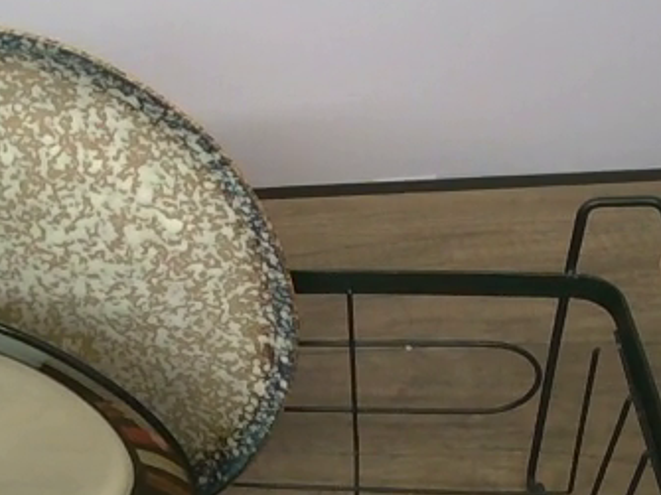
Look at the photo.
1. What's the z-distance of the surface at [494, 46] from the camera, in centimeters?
Roughly 59.0 cm.
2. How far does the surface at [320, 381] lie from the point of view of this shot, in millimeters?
Roughly 503 mm from the viewpoint.
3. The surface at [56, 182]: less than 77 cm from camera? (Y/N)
Y
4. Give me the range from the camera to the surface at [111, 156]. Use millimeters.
327 mm from the camera.
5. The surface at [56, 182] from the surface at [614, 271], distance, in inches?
About 15.7 in apart.
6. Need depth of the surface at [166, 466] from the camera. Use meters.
Somewhere near 0.328 m.
